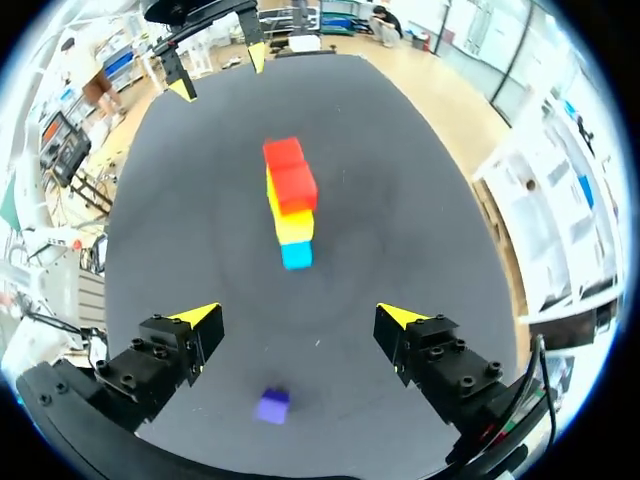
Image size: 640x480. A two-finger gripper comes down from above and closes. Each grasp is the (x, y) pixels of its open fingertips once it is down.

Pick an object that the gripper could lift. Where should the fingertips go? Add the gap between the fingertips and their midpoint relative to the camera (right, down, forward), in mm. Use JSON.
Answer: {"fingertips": [[263, 198], [323, 189]], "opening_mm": 55, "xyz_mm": [-12, -35, 188]}

